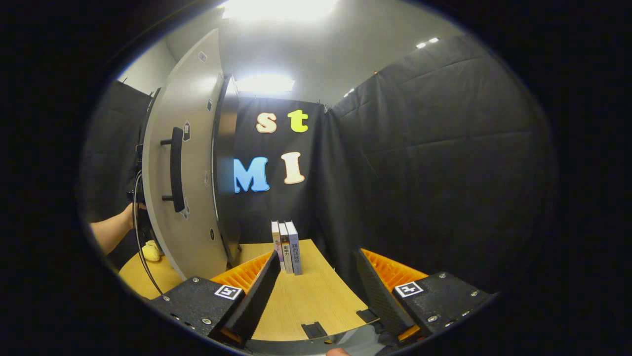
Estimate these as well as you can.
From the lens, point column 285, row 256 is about 58.8 cm away.
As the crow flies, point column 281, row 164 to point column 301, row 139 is 31.6 cm.
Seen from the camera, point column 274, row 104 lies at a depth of 126.1 cm.
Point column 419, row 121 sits 53.0 cm from the camera.
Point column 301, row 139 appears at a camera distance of 131.6 cm.
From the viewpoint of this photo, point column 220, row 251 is 42.8 cm away.
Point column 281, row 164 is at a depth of 121.5 cm.
